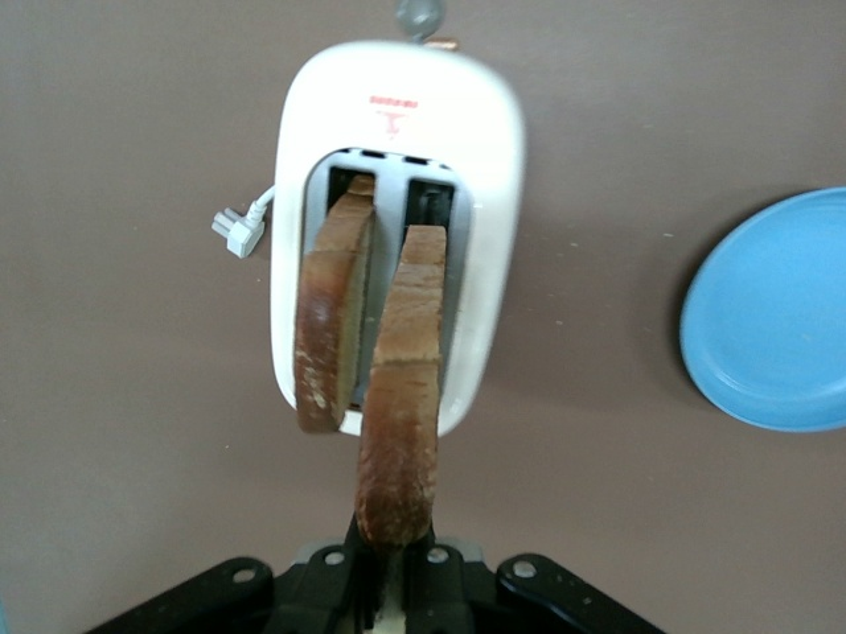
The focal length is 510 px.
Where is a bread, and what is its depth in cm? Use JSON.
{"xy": [333, 274], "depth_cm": 21.5}
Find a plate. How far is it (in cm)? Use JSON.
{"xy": [764, 304], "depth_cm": 40.8}
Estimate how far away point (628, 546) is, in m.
0.517
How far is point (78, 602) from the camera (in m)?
0.668
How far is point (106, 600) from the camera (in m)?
0.659
